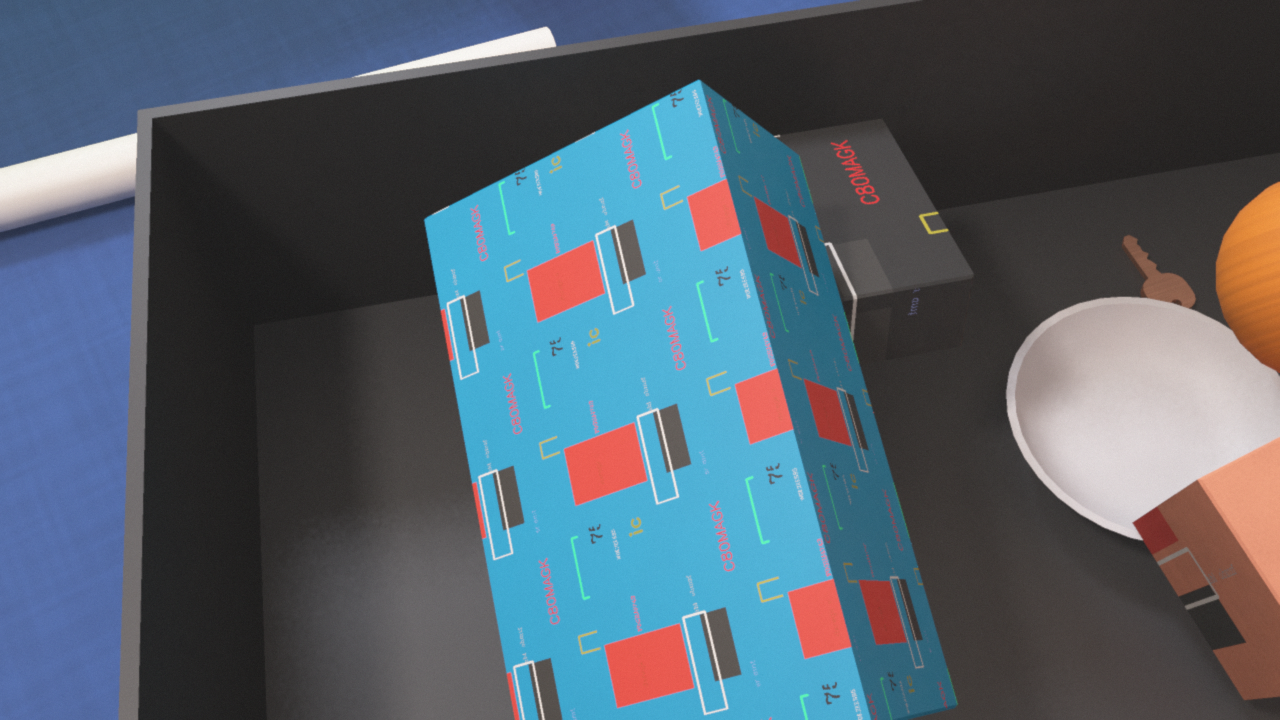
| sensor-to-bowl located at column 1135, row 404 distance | 46.7 centimetres |
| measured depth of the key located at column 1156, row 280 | 49.9 centimetres |
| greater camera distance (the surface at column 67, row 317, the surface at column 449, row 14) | the surface at column 449, row 14 |
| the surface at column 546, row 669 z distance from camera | 31.5 centimetres |
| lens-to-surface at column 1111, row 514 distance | 43.8 centimetres |
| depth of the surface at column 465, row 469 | 46.3 centimetres |
